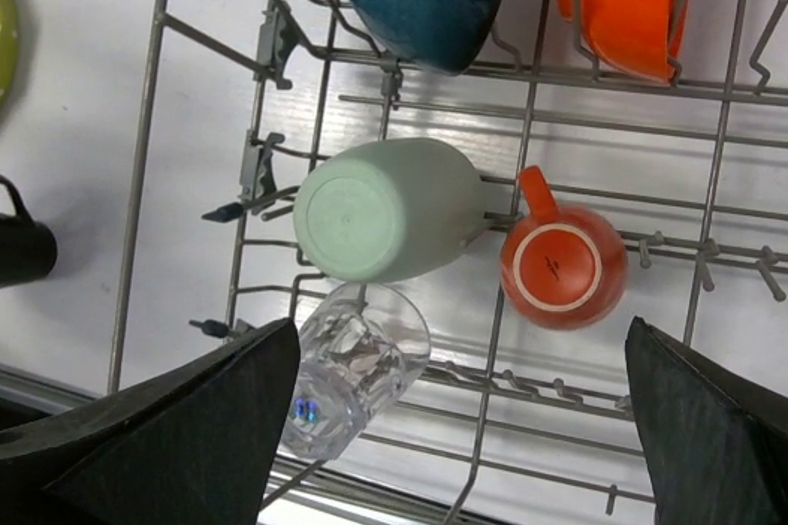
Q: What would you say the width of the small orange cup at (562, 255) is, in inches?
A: 2.3 in
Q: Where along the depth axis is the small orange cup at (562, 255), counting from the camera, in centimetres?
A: 25.0 cm
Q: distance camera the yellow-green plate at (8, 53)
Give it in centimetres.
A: 45.5 cm
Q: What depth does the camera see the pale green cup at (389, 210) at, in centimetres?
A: 24.2 cm
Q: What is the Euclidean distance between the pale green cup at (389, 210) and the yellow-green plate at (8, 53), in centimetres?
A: 41.9 cm
